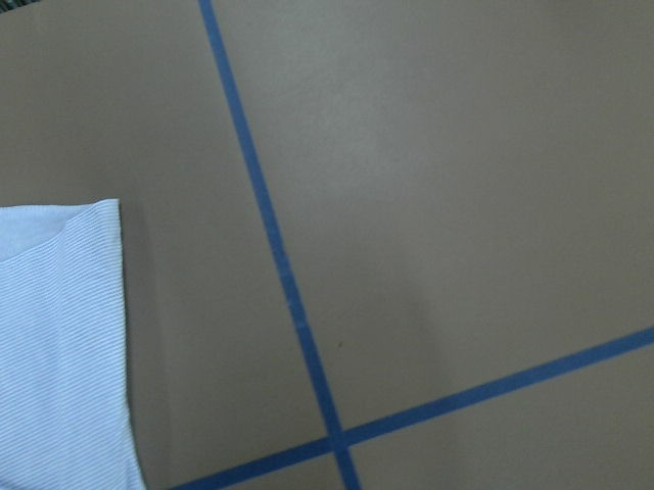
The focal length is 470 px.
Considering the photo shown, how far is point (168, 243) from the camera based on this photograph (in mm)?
339

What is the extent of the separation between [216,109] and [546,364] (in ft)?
0.966

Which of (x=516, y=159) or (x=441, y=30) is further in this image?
(x=441, y=30)

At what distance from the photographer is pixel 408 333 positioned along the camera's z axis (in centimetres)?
31.5

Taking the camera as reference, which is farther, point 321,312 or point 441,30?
point 441,30

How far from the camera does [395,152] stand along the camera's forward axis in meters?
0.343

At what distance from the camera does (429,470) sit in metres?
0.296

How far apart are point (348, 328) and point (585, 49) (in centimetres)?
27.2

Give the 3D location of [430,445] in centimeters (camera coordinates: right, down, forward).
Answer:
(6.5, 12.8, 29.9)

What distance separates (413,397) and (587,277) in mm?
142

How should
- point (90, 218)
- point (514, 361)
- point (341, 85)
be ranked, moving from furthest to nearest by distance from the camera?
1. point (341, 85)
2. point (90, 218)
3. point (514, 361)

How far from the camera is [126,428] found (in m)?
0.301

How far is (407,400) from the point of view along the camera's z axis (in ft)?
1.002

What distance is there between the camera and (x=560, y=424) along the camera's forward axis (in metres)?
0.297

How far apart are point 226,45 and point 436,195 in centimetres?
20.2

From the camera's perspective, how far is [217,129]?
35.6 cm

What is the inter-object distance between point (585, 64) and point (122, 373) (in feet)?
1.288

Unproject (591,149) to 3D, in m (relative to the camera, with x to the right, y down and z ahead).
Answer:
(0.187, -0.067, 0.335)

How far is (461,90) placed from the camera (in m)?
0.351

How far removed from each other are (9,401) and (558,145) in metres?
0.417

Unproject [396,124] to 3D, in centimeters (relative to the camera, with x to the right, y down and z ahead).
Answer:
(5.1, -8.8, 34.8)

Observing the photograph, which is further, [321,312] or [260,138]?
[260,138]

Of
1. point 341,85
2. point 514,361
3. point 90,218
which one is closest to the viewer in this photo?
point 514,361
